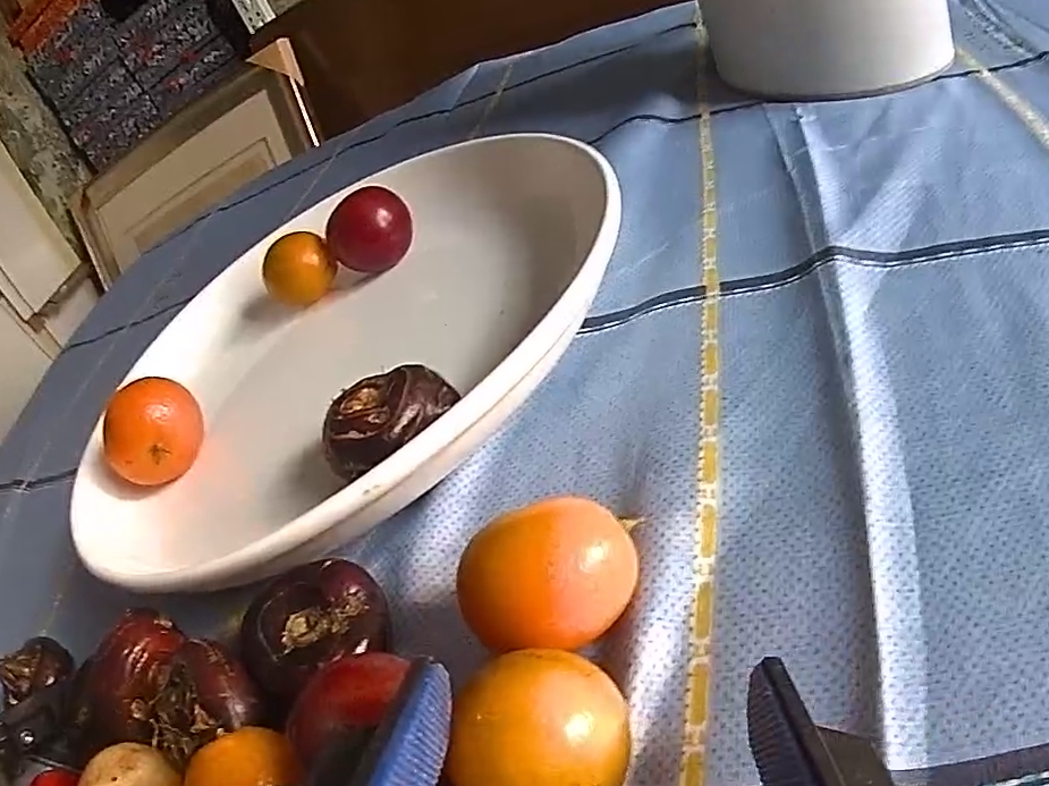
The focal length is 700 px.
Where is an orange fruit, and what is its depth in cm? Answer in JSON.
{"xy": [555, 572], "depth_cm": 14.1}
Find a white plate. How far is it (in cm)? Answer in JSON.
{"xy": [517, 218], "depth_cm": 28.2}
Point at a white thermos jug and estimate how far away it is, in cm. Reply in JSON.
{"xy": [808, 28], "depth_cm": 27.1}
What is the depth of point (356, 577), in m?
0.176
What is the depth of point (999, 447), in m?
0.152
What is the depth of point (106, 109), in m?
1.050
